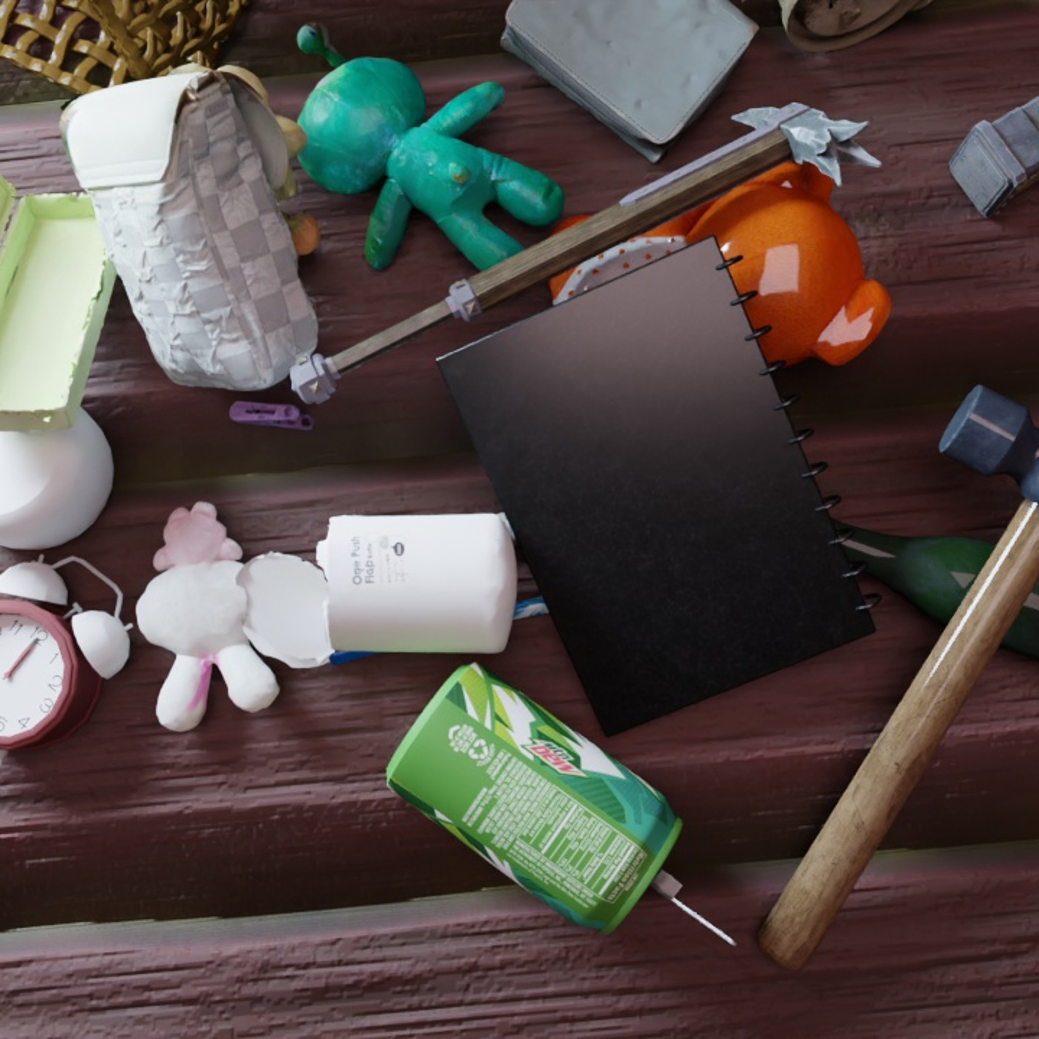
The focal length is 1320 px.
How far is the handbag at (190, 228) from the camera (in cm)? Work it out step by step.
Edge pixels: (151, 78), (264, 389)
Real size across the line of sight: about 18.6 cm
Apparent size = sqrt((264 - 151)^2 + (389 - 78)^2) = 331 px
Distance = focal length * real size / apparent size = 1320 * 18.6 / 331 = 74.2 cm
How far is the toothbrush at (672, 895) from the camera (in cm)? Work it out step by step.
Edge pixels: (655, 876), (736, 945)
Real size across the line of sight: about 5.2 cm
Apparent size = sqrt((736 - 655)^2 + (945 - 876)^2) = 106 px
Distance = focal length * real size / apparent size = 1320 * 5.2 / 106 = 64.8 cm
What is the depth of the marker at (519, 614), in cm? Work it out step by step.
Edge pixels: (330, 657), (545, 604)
Real size across the line of sight: about 12.7 cm
Apparent size = sqrt((545 - 330)^2 + (657 - 604)^2) = 221 px
Distance = focal length * real size / apparent size = 1320 * 12.7 / 221 = 75.9 cm
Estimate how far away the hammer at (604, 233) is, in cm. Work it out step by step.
Edge pixels: (291, 367), (865, 125)
Real size across the line of sight: about 33.7 cm
Apparent size = sqrt((865 - 291)^2 + (367 - 125)^2) = 623 px
Distance = focal length * real size / apparent size = 1320 * 33.7 / 623 = 71.4 cm
